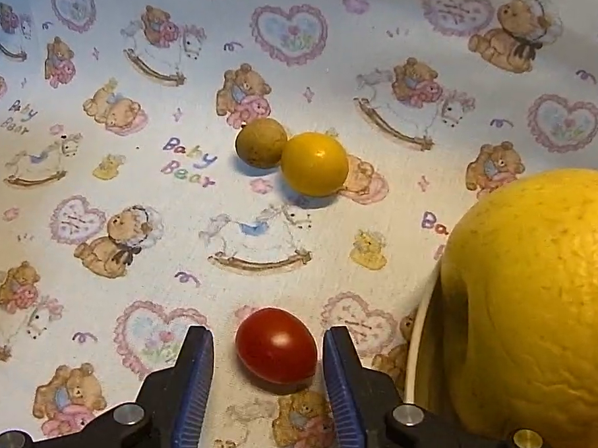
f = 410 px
In the camera image, is it false that the dark red tomato at (276, 349) isn't on the large yellow fruit at (569, 278)'s right? no
Approaching the large yellow fruit at (569, 278) to sweep it over to the dark red tomato at (276, 349): come at it from the left or right, in camera terms? right
Rejecting the object shown higher in the frame, which of the dark red tomato at (276, 349) or the large yellow fruit at (569, 278) would be chosen? the dark red tomato
